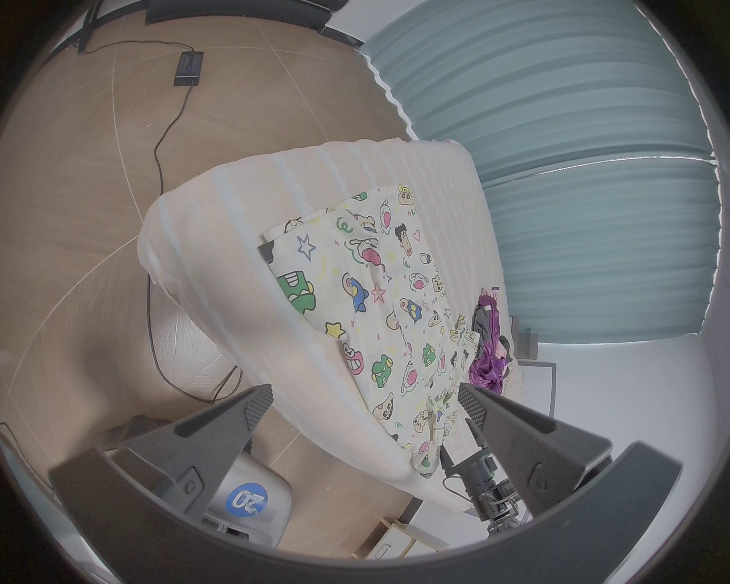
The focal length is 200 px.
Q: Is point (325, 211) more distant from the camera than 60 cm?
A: nope
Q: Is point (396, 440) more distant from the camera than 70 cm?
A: nope
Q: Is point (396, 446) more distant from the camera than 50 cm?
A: nope
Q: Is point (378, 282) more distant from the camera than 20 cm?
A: yep
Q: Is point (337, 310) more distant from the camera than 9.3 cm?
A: yep
